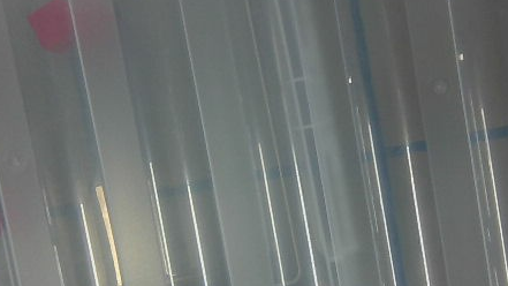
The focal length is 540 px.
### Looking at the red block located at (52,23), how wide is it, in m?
0.033 m

